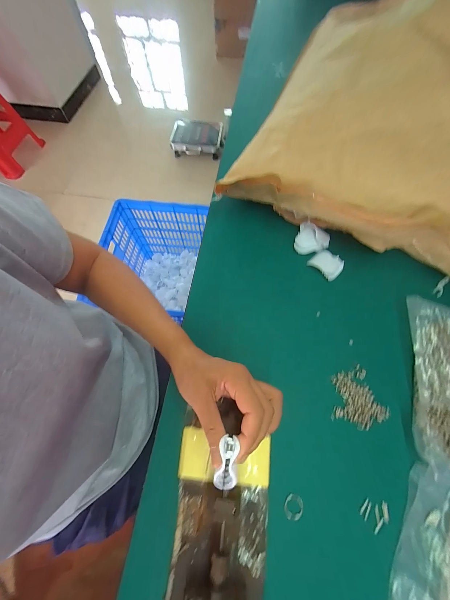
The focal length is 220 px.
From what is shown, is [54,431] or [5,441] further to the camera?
[54,431]

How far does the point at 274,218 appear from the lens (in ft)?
1.333

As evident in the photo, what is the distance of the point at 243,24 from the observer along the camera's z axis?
5.413 feet

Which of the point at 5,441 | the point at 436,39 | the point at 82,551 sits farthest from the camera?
the point at 82,551

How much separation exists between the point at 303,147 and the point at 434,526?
53.9 cm

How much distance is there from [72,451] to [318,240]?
447mm

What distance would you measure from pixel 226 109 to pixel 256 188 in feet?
8.032

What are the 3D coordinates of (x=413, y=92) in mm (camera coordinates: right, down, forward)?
(286, -315, 338)

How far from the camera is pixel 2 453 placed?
0.170m

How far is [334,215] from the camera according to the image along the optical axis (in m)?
0.345

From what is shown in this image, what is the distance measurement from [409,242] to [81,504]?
0.633 metres

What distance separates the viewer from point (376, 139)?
1.140ft

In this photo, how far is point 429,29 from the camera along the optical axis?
1.089ft

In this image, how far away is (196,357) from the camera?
0.264 m

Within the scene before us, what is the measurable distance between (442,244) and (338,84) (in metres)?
0.321

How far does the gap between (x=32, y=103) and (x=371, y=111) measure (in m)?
2.129

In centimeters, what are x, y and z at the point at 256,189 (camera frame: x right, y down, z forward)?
(5.3, -18.5, 37.3)

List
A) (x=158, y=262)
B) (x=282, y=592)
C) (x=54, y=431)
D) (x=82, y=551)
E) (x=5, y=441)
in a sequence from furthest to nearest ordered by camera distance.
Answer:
(x=158, y=262) → (x=82, y=551) → (x=282, y=592) → (x=54, y=431) → (x=5, y=441)

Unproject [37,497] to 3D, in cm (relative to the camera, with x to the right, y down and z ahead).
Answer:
(-16.2, 17.1, 19.3)

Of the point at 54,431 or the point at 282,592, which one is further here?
the point at 282,592

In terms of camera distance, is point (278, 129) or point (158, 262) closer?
point (278, 129)

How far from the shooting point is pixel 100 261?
1.073 feet

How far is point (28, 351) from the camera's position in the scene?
0.188 meters
